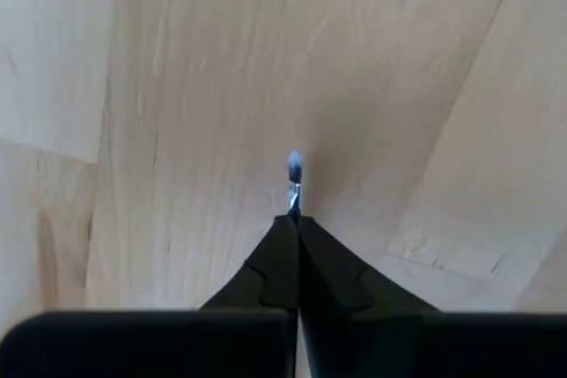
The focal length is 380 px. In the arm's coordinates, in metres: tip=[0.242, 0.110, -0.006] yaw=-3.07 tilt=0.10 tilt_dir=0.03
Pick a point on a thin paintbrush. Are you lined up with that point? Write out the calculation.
Thin paintbrush: at (294, 172)
Spot straight below the gripper: (298, 222)
Error right in the picture ≈ -0.002 m
Error up in the picture ≈ 0.016 m
Picture right, in the arm's axes = (cos(yaw), sin(yaw)) = (cos(-3.07), sin(-3.07)) = (-0.997, -0.072)
Picture up, in the arm's axes = (-sin(yaw), cos(yaw)) = (0.072, -0.997)
Move = error right × picture right + error up × picture up = -0.002 × (-0.997, -0.072) + 0.016 × (0.072, -0.997) = (0.003, -0.016) m
Target = tip + move = (0.242, 0.110) + (0.003, -0.016) = (0.245, 0.094) m
Distance to move = √(0.003² + (-0.016)²) = 0.016 m
Lined up (within 0.02 m)? 0.016 < 0.02, so yes
